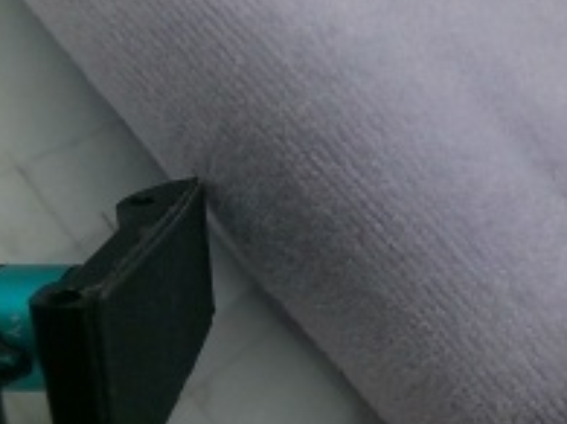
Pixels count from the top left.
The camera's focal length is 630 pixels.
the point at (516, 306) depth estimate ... 0.080 m
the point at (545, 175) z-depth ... 0.092 m
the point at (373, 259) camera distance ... 0.084 m
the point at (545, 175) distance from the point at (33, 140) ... 0.087 m
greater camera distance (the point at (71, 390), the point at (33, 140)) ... the point at (33, 140)
